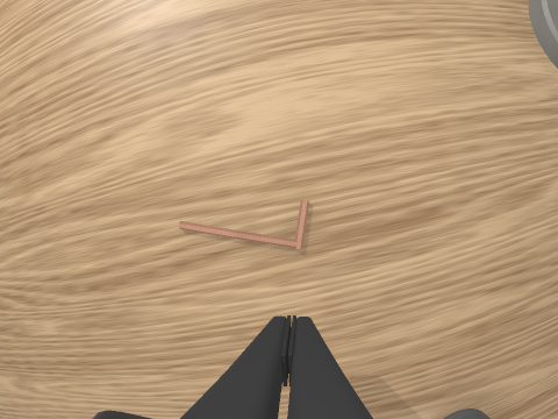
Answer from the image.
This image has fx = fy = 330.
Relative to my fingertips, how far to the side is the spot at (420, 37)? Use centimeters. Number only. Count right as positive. 7.5
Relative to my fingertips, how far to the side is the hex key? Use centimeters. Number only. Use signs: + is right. -2.2
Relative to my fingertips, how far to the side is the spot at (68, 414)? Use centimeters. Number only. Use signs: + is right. -19.6
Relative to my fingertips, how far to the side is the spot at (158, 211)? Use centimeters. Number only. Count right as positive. -8.1
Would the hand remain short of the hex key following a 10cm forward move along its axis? No.
